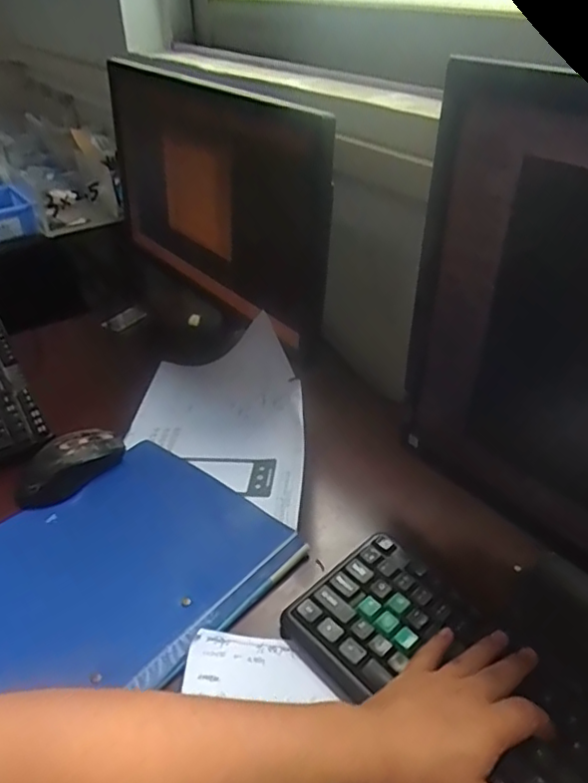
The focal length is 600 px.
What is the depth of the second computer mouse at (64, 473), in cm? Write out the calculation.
Edge pixels: (16, 501), (113, 432)
True span: about 12.3 cm
Span in the image = sqrt((113 - 16)^2 + (501 - 432)^2) = 119 px
Distance from the camera = focal length * true span / span in the image = 600 * 12.3 / 119 = 62.0 cm
